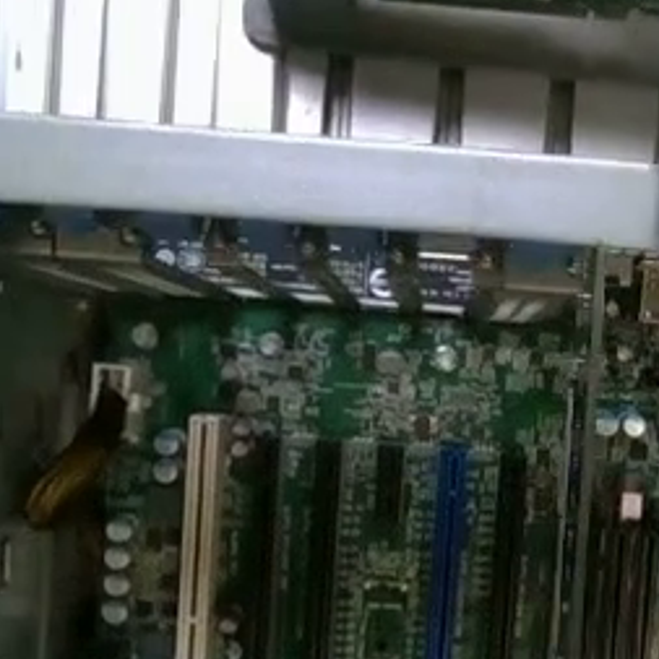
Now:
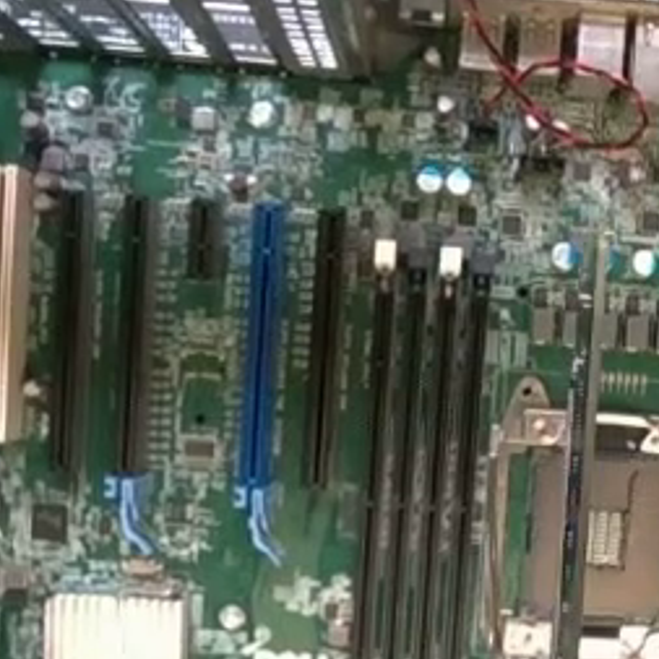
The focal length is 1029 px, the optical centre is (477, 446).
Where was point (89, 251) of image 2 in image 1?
[280, 488]
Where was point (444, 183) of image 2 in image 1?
[621, 426]
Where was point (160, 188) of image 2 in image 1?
[346, 428]
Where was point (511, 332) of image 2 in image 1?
out of view
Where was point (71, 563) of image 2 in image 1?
out of view
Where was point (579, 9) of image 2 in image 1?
out of view
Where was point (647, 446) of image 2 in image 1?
out of view
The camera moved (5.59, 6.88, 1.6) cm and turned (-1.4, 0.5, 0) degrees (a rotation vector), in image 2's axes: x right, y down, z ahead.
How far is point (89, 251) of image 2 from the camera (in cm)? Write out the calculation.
Match in image 1: (280, 488)
Lens distortion: small
Corrected for the turn = (280, 488) rotated by (1.4, -0.5, 0) degrees = (271, 463)
Shift in y = 463 - 251 = 212 px
Pixels from centre = 463 - 446 = 17 px
Depth = (focal length · move down - pixels from centre · move ahead) / shift = (1029 · 6.88 - 17 · 1.6) / 212 = (7079.52 - 27.2) / 212 = 7052.32 / 212 = 33.3 cm
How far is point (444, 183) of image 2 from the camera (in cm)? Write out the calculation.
Match in image 1: (621, 426)
Lens distortion: small
Corrected for the turn = (621, 426) rotated by (1.4, -0.5, 0) degrees = (612, 401)
Shift in y = 401 - 183 = 218 px
Pixels from centre = 401 - 446 = -45 px
Depth = (focal length · move down - pixels from centre · move ahead) / shift = (1029 · 6.88 - (-45) · 1.6) / 218 = (7079.52 - (-72)) / 218 = 7151.52 / 218 = 32.8 cm
